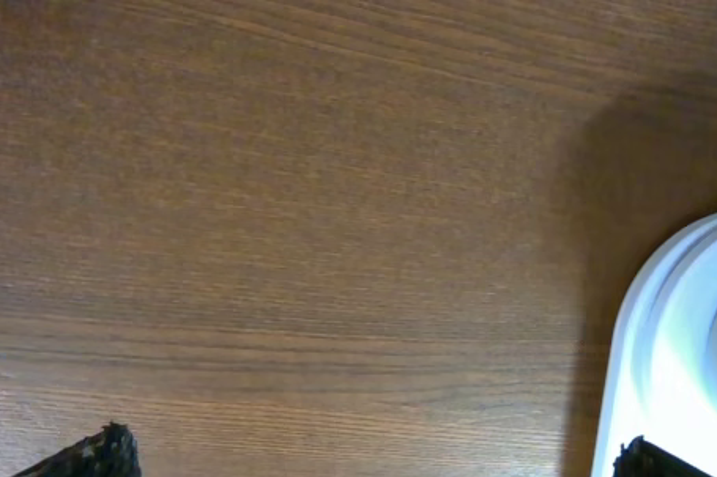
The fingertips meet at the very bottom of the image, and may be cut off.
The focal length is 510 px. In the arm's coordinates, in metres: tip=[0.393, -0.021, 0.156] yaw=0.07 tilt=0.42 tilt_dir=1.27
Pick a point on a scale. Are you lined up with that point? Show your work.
Scale: at (656, 402)
Spot straight below the gripper: (332, 328)
Gap right in the image ~ 0.161 m
Gap up in the image ~ -0.036 m
Image right, in the arm's axes = (cos(yaw), sin(yaw)) = (cos(0.07), sin(0.07)) = (0.998, 0.070)
Image up, in the arm's axes = (-sin(yaw), cos(yaw)) = (-0.070, 0.998)
Move = gap right * image right + gap up * image up = 0.161 * (0.998, 0.070) + (-0.036) * (-0.070, 0.998) = (0.163, -0.025) m
Goal = tip + move = (0.393, -0.021) + (0.163, -0.025) = (0.556, -0.046) m
Distance to move = sqrt(0.163**2 + (-0.025)**2) = 0.165 m
Lined up (within 0.02 m)? 0.165 >= 0.02, so no
